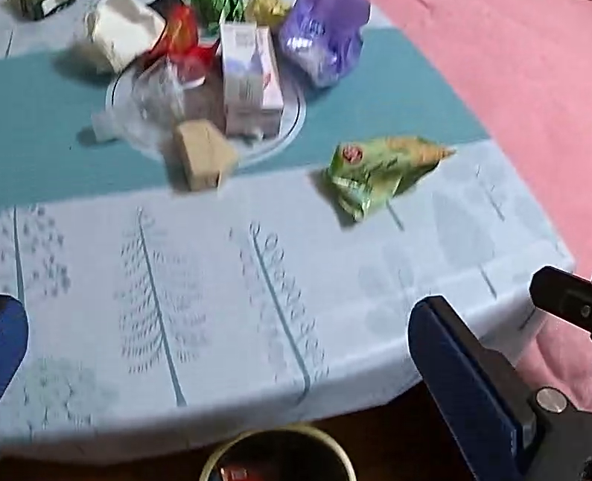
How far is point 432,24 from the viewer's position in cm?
90.7

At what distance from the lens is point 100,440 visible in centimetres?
26.7

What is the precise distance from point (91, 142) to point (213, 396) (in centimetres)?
24.7

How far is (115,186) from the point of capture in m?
0.36

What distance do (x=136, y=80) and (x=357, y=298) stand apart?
0.31 metres

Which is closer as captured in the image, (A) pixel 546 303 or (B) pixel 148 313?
(A) pixel 546 303

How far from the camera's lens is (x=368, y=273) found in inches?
14.20

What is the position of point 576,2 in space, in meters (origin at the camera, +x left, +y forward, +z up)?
(-1.163, 1.387, 0.850)

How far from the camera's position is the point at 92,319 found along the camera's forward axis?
29.3cm

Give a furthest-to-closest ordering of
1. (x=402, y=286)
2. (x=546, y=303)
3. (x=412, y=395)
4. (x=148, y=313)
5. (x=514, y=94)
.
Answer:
(x=412, y=395), (x=514, y=94), (x=402, y=286), (x=148, y=313), (x=546, y=303)

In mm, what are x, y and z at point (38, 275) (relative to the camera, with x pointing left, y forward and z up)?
(186, 299, -31)

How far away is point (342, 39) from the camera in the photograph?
0.46 m

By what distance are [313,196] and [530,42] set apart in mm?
965

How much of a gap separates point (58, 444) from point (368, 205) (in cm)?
29.9

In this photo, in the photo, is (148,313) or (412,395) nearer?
(148,313)

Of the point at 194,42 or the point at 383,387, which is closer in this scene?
the point at 383,387

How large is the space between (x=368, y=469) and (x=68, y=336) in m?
0.79

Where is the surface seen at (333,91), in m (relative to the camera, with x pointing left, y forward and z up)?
(-0.044, 0.480, 0.160)

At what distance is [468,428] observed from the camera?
87 mm

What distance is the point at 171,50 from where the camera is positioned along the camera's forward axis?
1.338ft

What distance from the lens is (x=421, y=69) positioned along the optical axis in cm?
54.2

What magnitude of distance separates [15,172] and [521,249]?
18.52 inches

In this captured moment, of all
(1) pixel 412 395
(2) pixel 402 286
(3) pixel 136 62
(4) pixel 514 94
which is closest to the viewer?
(2) pixel 402 286
